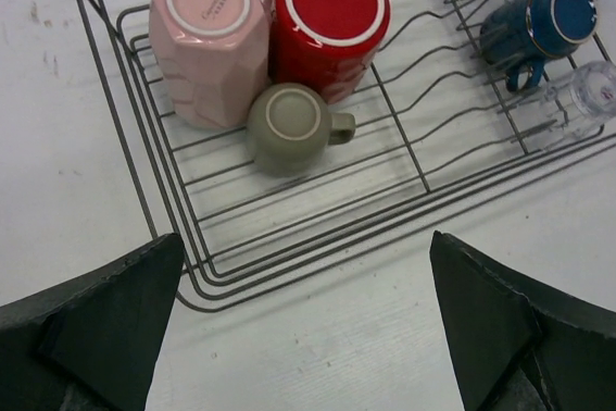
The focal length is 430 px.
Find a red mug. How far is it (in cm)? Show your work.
Position in the image: (331, 23)
Edge pixels: (275, 2), (378, 47)
Apparent size = sqrt((378 - 275)^2 + (47 - 2)^2) = 112 px
Actual size: about 7.6 cm
Depth = focal length * actual size / apparent size = 430 * 7.6 / 112 = 29.2 cm
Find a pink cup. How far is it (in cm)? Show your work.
Position in the image: (205, 38)
Edge pixels: (149, 39), (267, 49)
Apparent size = sqrt((267 - 149)^2 + (49 - 39)^2) = 118 px
Actual size: about 7.2 cm
Depth = focal length * actual size / apparent size = 430 * 7.2 / 118 = 26.2 cm
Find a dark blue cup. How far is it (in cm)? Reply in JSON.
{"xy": [537, 23], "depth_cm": 34.2}
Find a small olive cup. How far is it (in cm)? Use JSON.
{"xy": [296, 126], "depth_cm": 30.2}
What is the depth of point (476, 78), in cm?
42.5
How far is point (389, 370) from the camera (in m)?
0.354
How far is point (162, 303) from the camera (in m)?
0.132
